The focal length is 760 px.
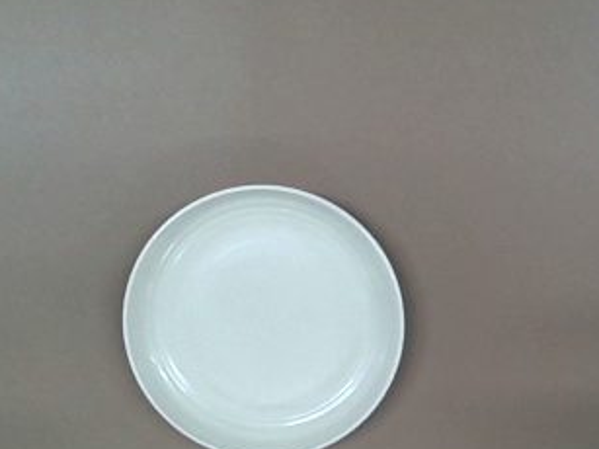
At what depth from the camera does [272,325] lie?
0.55m

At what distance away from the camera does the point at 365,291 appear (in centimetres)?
54.0

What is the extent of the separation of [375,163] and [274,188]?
0.250 feet

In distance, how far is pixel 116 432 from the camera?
1.906 feet

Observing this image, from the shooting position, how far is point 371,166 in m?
0.54

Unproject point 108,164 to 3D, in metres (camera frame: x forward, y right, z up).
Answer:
(0.563, -0.136, 0.042)

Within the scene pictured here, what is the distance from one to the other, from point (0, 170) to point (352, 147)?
25.5 cm

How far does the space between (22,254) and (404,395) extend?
301mm

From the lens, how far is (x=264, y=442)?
555mm

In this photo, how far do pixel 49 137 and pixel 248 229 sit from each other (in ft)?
0.52

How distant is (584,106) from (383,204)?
160mm

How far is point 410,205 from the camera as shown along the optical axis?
54.3 cm

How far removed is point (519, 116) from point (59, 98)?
0.33m

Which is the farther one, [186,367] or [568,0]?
[186,367]

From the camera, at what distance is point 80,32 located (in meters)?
0.56

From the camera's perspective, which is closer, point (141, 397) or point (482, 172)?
point (482, 172)

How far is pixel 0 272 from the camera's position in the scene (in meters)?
0.58

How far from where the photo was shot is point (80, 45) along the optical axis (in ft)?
1.83

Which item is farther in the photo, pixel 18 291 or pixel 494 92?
pixel 18 291

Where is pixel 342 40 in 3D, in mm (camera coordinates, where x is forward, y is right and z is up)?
(538, 31, 130)

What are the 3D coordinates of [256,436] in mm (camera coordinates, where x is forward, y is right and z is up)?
(557, -31, -156)
